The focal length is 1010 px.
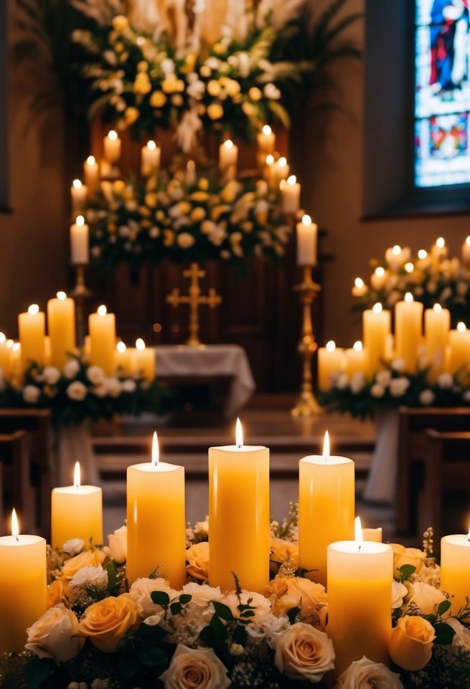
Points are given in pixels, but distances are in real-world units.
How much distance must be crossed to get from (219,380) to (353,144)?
3.63 m

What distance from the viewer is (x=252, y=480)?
5.04ft

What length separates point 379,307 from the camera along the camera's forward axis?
576cm

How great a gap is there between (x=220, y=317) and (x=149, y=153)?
183 centimetres

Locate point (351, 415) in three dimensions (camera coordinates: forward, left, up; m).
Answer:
(5.66, -0.65, -0.40)

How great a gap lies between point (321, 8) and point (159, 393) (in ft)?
18.0

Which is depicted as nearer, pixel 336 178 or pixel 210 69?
pixel 210 69

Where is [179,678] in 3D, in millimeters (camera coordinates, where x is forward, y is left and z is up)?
(1382, 75, -456)

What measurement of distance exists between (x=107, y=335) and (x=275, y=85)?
4694 mm

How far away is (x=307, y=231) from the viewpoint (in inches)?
288

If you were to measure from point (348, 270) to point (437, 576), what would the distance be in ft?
26.0

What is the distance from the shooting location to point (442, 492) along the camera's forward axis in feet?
15.0

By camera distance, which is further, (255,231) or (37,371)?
(255,231)

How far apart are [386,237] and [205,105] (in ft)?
7.48

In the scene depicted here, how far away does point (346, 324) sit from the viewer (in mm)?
9541

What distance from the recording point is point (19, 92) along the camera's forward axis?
355 inches

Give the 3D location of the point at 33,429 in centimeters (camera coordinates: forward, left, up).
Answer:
(489, 97, -41)

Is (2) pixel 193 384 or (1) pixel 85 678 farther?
(2) pixel 193 384

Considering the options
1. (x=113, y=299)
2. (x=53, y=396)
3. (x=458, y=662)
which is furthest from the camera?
(x=113, y=299)

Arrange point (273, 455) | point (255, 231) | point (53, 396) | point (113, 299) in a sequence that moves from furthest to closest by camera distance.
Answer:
point (113, 299)
point (255, 231)
point (273, 455)
point (53, 396)

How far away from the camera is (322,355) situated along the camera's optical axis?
6013 millimetres

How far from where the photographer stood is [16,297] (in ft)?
29.3

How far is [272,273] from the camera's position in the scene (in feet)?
29.7
